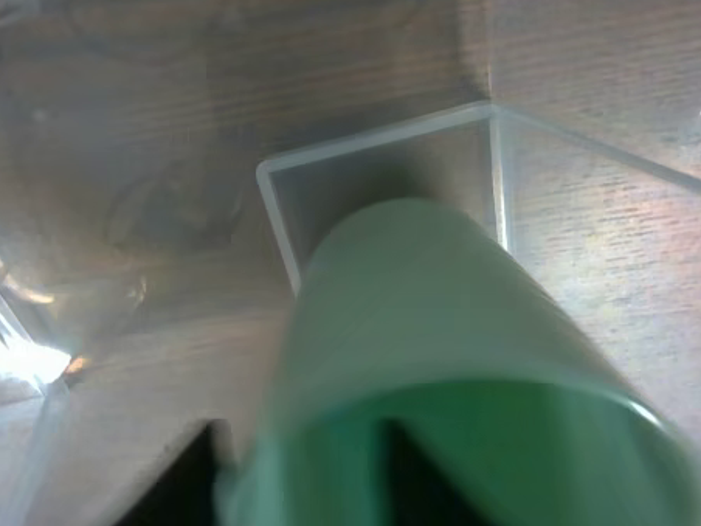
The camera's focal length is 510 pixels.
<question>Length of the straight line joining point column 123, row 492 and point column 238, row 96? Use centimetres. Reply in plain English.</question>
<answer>Going straight from point column 123, row 492 to point column 238, row 96 covers 19.0 cm.</answer>
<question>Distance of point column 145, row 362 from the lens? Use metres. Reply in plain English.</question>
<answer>Point column 145, row 362 appears at a camera distance of 0.185 m.</answer>
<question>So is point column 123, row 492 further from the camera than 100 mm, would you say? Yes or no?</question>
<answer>Yes</answer>
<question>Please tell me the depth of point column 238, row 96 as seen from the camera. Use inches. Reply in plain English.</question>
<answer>From where the picture was taken, point column 238, row 96 is about 5.5 in away.</answer>
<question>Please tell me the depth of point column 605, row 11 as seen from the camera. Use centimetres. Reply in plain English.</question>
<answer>In camera coordinates, point column 605, row 11 has a depth of 13.7 cm.</answer>
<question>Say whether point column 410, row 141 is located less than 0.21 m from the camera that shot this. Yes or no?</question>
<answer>Yes</answer>
